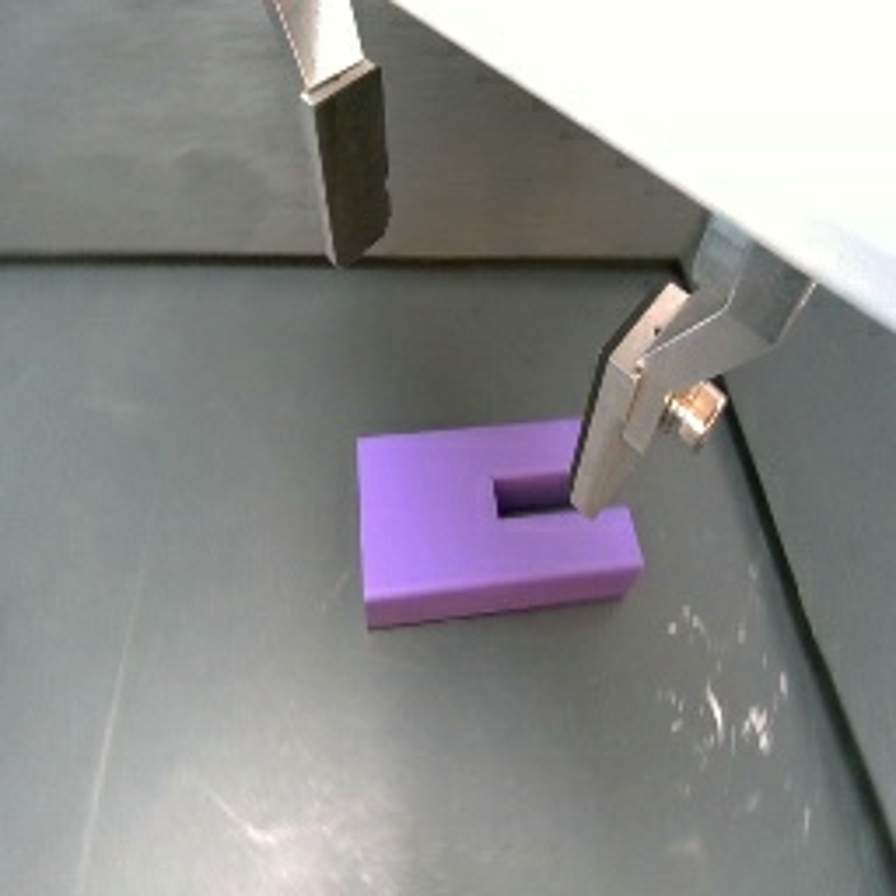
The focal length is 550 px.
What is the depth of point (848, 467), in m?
0.207
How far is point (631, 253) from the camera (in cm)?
28.8
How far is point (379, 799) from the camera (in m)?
0.174
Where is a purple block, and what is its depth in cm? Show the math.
Pixel: (456, 519)
Edge pixels: (362, 533), (624, 510)
Apparent size = sqrt((624 - 362)**2 + (533 - 510)**2) = 263 px
Real size ~ 9.7 cm
Distance from the camera = focal length * real size / apparent size = 550 * 9.7 / 263 = 20.3 cm
